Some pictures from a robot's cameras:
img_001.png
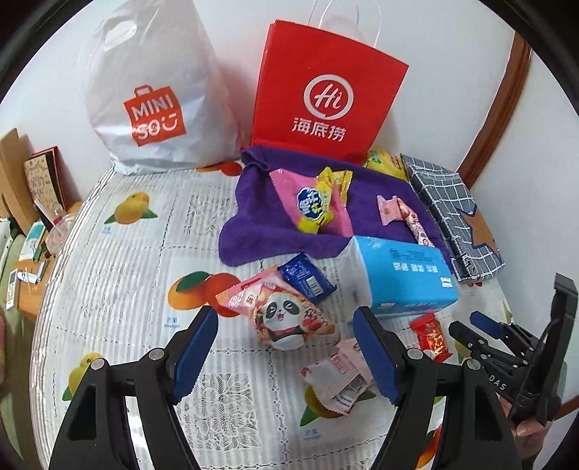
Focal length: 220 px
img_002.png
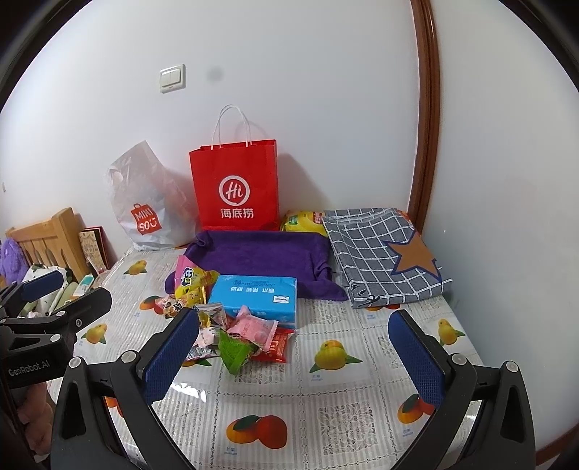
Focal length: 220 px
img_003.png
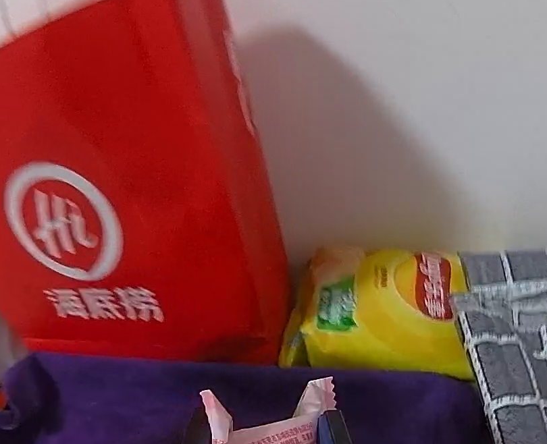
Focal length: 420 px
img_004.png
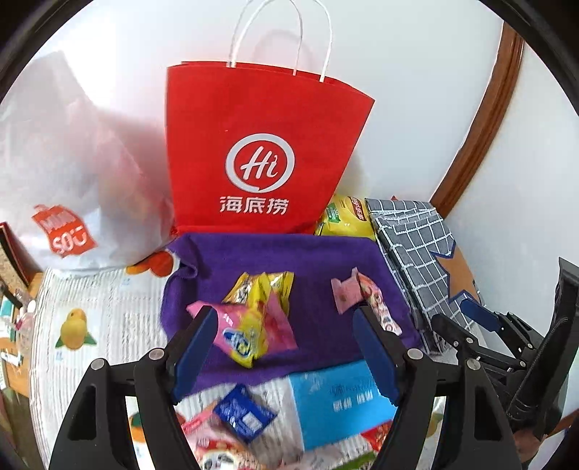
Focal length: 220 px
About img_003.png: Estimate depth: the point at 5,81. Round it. 18 centimetres
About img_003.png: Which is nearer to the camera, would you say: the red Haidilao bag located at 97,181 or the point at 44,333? the red Haidilao bag located at 97,181
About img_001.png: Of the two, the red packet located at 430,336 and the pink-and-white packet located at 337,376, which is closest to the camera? the pink-and-white packet
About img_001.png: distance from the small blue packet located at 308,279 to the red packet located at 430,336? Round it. 18 centimetres
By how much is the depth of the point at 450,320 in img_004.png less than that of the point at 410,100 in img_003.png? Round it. 14 centimetres
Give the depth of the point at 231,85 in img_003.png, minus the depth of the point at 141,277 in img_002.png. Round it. -26 centimetres
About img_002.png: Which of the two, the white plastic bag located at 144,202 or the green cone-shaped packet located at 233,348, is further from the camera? the white plastic bag
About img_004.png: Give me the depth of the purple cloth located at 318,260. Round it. 37 centimetres
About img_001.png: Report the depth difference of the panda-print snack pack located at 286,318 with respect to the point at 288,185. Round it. -8 centimetres
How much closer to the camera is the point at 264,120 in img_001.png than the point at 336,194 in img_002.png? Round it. 37 centimetres
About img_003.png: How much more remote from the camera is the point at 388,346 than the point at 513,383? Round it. 7 centimetres
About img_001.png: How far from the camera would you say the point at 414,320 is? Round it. 25 centimetres
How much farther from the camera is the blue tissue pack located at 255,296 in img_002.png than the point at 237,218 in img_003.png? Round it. 16 centimetres
